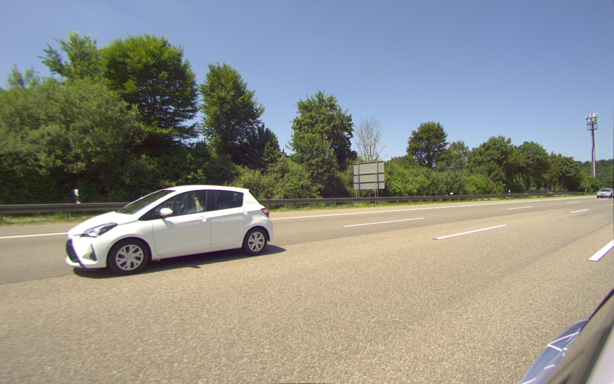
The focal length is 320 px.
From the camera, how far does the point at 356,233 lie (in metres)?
10.3

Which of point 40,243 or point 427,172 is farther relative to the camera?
point 427,172

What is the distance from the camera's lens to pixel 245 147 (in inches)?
1190

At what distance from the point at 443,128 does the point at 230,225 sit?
47653mm

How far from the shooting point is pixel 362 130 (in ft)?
132

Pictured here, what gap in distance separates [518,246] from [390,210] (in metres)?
12.2

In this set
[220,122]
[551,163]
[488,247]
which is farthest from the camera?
[551,163]

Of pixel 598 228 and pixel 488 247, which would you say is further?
pixel 598 228

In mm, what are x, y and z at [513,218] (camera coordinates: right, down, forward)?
(10498, 1443, 15852)

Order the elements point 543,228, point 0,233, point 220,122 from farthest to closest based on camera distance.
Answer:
point 220,122, point 543,228, point 0,233

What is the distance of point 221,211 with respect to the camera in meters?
6.79

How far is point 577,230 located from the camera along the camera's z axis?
11429 mm

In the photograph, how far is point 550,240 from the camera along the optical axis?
916cm

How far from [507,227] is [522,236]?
2.41 m

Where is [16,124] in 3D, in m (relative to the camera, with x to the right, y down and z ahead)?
(-15.70, -3.39, 17.39)

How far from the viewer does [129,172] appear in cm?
1920

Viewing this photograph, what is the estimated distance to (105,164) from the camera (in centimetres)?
1924

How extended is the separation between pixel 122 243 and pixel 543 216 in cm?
1963

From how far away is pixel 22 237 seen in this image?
9.02 meters

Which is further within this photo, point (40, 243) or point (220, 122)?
point (220, 122)

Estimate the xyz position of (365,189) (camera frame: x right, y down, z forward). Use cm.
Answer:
(672, 11, 3419)

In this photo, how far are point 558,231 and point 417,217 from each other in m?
5.70

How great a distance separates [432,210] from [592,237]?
465 inches
